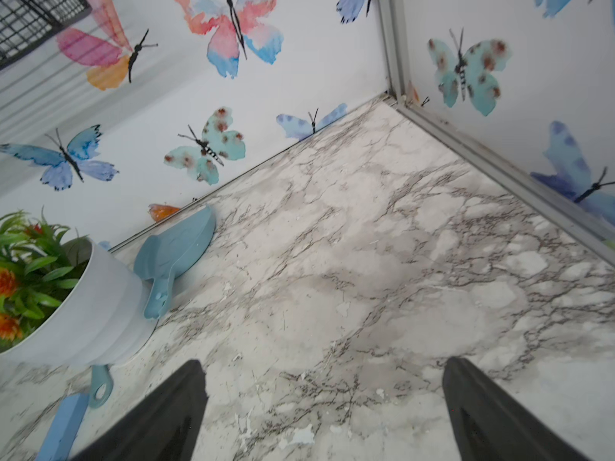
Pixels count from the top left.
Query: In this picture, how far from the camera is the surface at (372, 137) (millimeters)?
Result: Somewhere near 412 millimeters.
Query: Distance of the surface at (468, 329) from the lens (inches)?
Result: I'd say 8.4 inches.
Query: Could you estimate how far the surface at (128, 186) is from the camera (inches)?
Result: Approximately 19.4 inches.
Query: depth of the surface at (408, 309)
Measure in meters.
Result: It's about 0.243 meters away.
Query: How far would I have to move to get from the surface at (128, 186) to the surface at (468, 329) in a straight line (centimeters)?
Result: About 56.5 centimeters, straight-line.
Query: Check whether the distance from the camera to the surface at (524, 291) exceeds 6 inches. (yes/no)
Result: yes
